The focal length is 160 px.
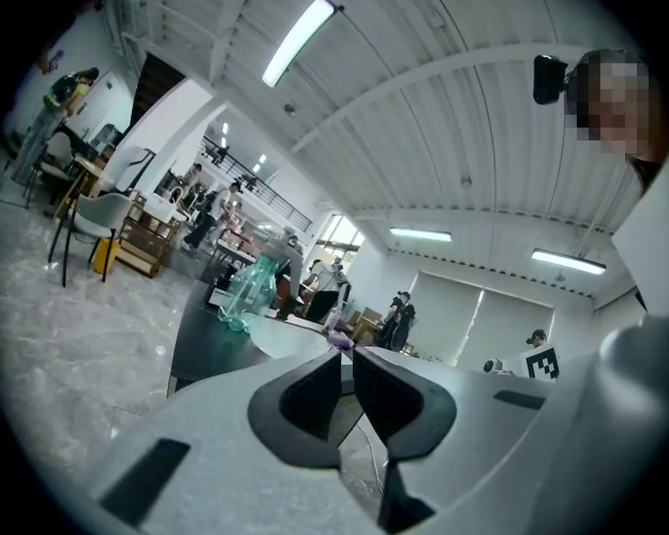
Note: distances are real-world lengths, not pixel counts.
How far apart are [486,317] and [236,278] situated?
4.404m

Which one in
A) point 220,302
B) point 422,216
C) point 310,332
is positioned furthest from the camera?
point 422,216

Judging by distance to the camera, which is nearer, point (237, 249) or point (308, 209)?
point (237, 249)

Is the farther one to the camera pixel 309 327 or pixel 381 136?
pixel 381 136

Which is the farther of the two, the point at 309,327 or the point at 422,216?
the point at 422,216

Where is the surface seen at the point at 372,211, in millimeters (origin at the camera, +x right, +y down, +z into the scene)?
(803, -1188, 3280)

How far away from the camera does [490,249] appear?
88.33 inches

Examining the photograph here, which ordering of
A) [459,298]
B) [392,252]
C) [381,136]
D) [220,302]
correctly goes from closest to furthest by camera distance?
1. [220,302]
2. [381,136]
3. [459,298]
4. [392,252]

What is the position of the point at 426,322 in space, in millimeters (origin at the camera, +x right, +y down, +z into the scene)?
(2242, 1358, 3546)

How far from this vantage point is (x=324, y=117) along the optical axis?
1739mm

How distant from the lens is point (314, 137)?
1.987m

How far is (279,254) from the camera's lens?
0.431 m

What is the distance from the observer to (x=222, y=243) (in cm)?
211.4

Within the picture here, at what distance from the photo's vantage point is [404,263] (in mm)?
4349

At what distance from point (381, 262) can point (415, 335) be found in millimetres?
2304

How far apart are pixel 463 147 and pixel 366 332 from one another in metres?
3.899

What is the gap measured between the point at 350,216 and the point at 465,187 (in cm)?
245.8

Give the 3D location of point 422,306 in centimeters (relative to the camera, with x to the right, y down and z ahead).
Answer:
(223.9, 99.1, 374.3)

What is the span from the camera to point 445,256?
3464mm

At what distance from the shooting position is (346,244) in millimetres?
4775

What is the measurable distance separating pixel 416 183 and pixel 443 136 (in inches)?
34.30

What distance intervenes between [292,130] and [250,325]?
3.062 m

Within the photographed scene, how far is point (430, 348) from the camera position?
3238 millimetres
